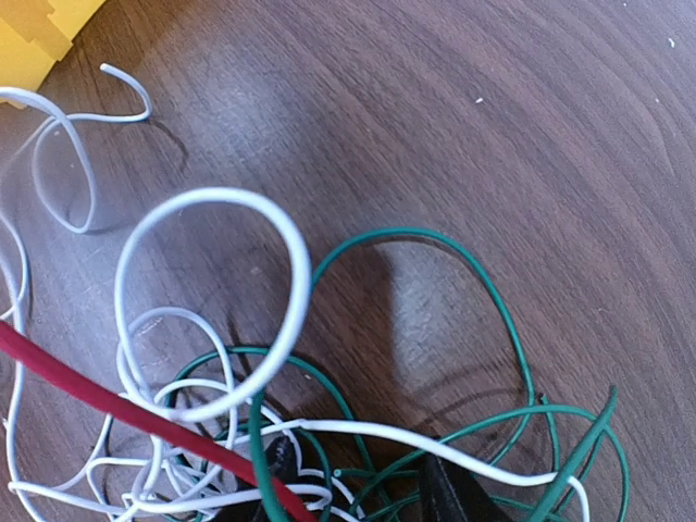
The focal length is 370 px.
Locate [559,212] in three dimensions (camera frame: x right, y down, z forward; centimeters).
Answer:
(6.6, -1.5, 10.5)

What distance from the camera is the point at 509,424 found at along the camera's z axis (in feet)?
0.316

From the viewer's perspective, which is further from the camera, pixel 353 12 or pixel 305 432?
pixel 353 12

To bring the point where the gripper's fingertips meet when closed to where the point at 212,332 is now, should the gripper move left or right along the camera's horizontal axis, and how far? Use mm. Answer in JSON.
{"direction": "left", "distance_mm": 42}

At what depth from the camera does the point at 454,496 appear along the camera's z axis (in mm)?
63

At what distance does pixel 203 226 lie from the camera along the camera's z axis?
0.343 ft

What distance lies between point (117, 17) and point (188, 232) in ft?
0.382

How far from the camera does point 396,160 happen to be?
0.107m

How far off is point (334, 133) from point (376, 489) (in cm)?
10.7

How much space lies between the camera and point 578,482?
87mm

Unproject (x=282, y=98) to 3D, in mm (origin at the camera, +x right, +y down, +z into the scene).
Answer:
(-23, -52, 110)

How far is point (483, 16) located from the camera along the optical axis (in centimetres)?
11.6

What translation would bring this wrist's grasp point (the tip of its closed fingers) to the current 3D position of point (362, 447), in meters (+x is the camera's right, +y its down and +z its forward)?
(0.001, -0.002, 0.002)

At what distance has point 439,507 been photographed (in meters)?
0.071

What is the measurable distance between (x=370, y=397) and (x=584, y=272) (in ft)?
0.254

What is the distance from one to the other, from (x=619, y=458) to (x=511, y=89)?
0.447 ft

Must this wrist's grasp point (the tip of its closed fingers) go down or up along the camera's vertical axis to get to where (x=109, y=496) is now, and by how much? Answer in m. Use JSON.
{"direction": "down", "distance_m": 0.030}

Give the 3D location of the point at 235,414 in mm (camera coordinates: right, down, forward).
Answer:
(-33, 44, 94)

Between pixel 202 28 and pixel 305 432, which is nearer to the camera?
pixel 305 432

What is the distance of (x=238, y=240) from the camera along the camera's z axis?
0.341ft

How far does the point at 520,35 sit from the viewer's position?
0.377ft

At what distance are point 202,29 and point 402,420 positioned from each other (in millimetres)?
153

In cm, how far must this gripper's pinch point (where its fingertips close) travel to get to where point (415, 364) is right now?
3.0

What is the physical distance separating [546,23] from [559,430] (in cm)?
15.4
